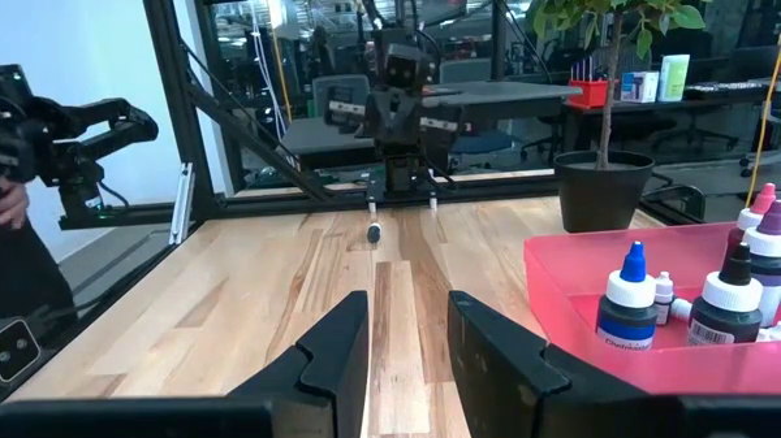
The distance from the fingertips to the small bottle at pixel 667,300 is 36.9 cm.
